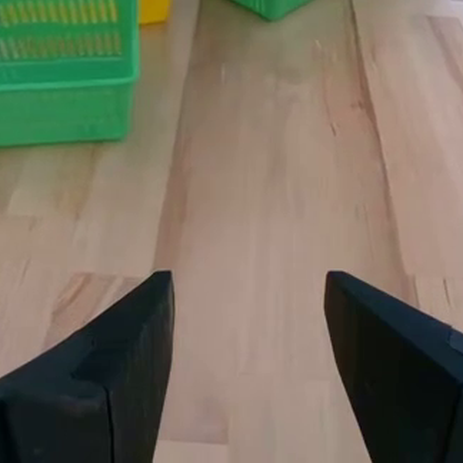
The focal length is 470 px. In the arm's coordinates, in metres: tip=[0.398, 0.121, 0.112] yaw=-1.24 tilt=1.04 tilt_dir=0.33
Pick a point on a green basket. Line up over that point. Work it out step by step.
Green basket: at (5, 70)
Where the gripper would land: (231, 425)
Error right in the picture: about -0.166 m
Error up in the picture: about 0.243 m
Picture right, in the arm's axes = (cos(yaw), sin(yaw)) = (cos(-1.24), sin(-1.24)) = (0.325, -0.946)
Picture up, in the arm's axes = (-sin(yaw), cos(yaw)) = (0.946, 0.325)
Move = error right * picture right + error up * picture up = -0.166 * (0.325, -0.946) + 0.243 * (0.946, 0.325) = (0.176, 0.236) m
New position = tip + move = (0.398, 0.121) + (0.176, 0.236) = (0.574, 0.357) m
Length of the move = sqrt(0.176^2 + 0.236^2) = 0.294 m
Lined up to begin with (within 0.02 m)? 0.294 >= 0.02, so no
